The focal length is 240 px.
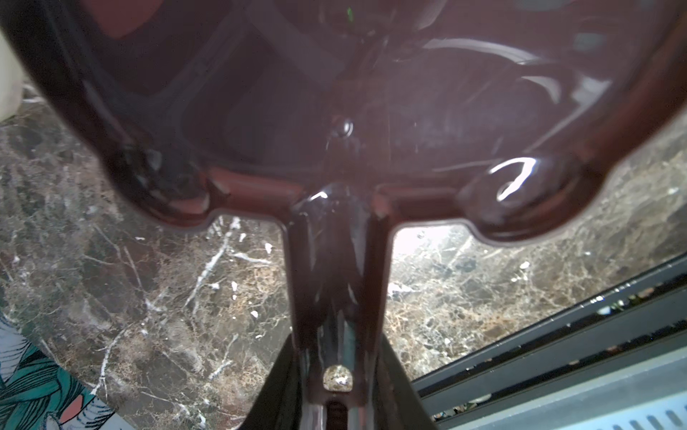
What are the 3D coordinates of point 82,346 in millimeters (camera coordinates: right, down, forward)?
(-320, 163, 303)

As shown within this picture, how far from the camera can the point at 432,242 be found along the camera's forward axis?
16.6cm

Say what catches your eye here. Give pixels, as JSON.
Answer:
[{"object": "dustpan", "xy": [335, 93]}]

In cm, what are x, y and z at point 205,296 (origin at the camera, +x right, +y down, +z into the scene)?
(-12.4, 7.8, 22.8)

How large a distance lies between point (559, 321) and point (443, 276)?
0.08 meters

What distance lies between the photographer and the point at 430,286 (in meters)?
0.18

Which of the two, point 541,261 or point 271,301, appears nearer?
point 541,261

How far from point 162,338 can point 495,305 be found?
326 millimetres

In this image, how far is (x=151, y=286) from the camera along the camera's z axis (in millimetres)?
240

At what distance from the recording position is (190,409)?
0.30m

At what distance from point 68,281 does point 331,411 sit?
1.177 feet

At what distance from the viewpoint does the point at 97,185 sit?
21.2 centimetres

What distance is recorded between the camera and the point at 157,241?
0.22 meters

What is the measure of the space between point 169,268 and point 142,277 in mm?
38

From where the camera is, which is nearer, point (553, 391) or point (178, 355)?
point (553, 391)

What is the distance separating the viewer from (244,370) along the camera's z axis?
0.829 feet

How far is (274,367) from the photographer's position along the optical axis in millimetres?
62

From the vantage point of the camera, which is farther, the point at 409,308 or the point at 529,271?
the point at 409,308
